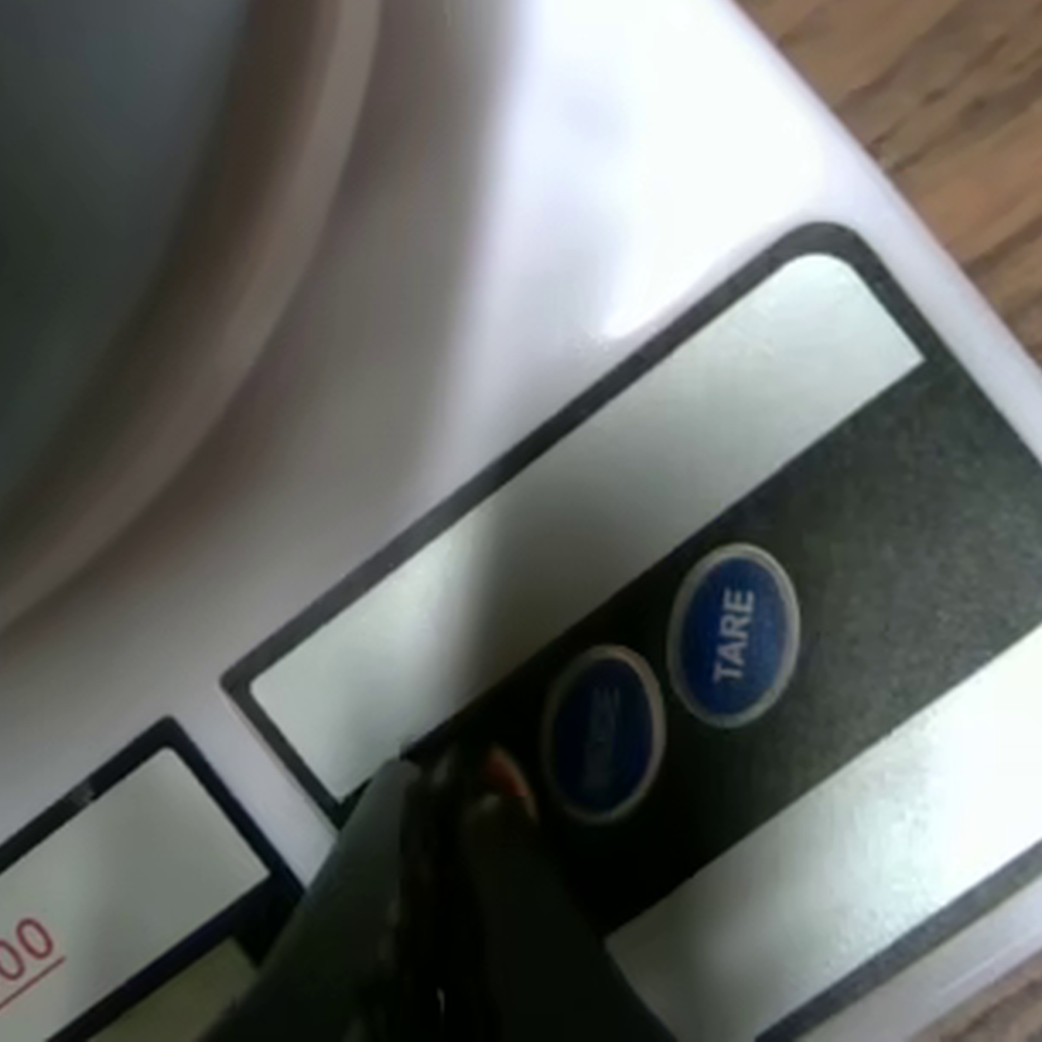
1. Edge to edge, how wide is the round blue button @ (732, 633)? (in cm)
~1.1 centimeters
2. Give an estimate of the overall length of the round blue button @ (732, 633). (in cm)
~1.6 centimeters
